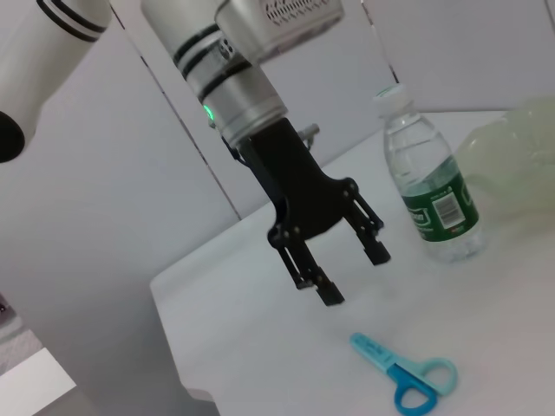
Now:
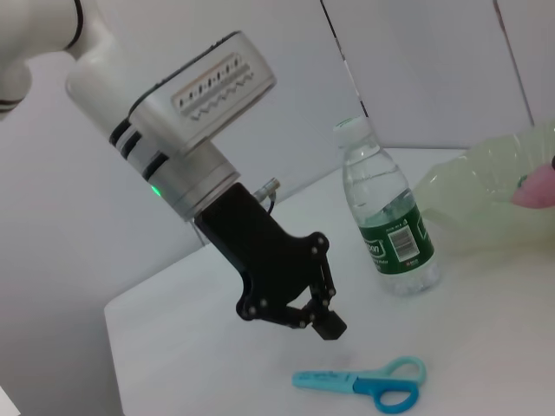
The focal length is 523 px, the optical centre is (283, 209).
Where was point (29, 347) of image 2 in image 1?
[81, 323]
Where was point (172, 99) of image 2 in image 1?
moved
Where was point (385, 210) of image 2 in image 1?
[429, 178]
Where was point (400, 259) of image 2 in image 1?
[445, 226]
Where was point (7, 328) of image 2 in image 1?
[60, 307]
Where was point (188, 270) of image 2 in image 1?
[228, 245]
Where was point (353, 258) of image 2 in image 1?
[394, 227]
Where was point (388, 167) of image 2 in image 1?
[430, 135]
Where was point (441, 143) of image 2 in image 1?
[478, 105]
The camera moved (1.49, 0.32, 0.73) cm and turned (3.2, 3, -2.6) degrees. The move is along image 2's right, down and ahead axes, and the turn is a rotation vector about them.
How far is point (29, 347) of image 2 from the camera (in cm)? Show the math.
Match in image 1: (81, 323)
Lens distortion: small
With the camera's turn undone = (81, 323) rotated by (-3.2, -3, 2.6) degrees = (40, 347)
Shift in x = 40 - 29 = 11 px
Pixels from centre = 40 - 283 = -243 px
Depth = (focal length × move right - pixels from centre × move ahead) / shift = (523 × 1.49 - (-243) × 0.73) / 11 = (779.27 - (-177.39)) / 11 = 956.66 / 11 = 87.0 cm
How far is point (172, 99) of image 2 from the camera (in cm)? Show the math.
Match in image 1: it moved, so can't triangulate
Depth ≈ 34.0 cm
